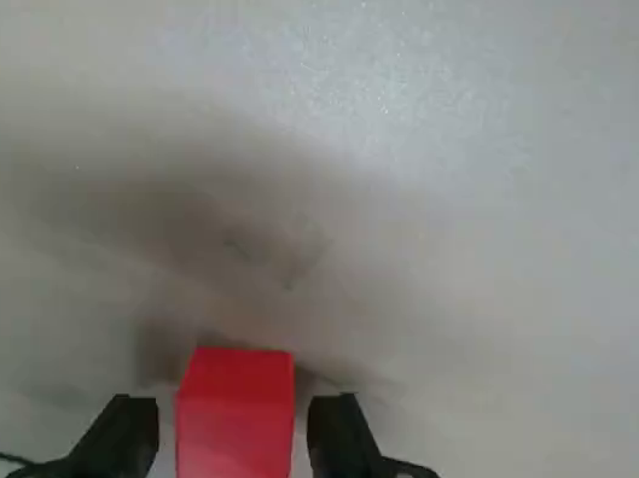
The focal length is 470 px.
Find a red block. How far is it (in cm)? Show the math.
Position in the image: (236, 391)
Endpoints: (176, 421), (292, 427)
Apparent span = √((292 − 176)² + (427 − 421)²) = 116 px
Physical span ≈ 3.3 cm
Distance = focal length × physical span ÷ apparent span = 470 × 3.3 ÷ 116 = 13.4 cm
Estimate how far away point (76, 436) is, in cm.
17.6
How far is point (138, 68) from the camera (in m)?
0.143
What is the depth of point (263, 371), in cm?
15.2
